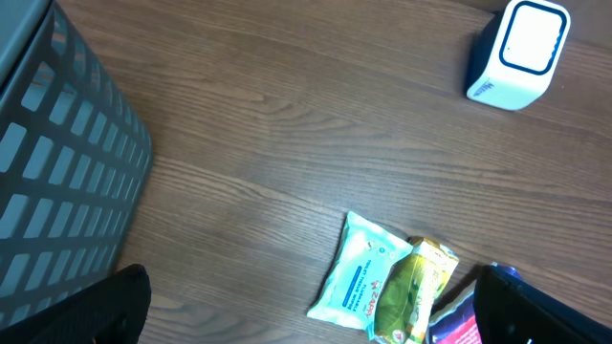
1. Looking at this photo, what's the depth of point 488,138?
17.8 in
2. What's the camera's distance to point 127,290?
3.2 in
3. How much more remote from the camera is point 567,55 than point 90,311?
16.8 in
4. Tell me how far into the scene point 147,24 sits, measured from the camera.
17.3 in
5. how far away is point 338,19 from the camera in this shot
18.5 in
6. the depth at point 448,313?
14.2 in
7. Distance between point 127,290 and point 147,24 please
18.5 in
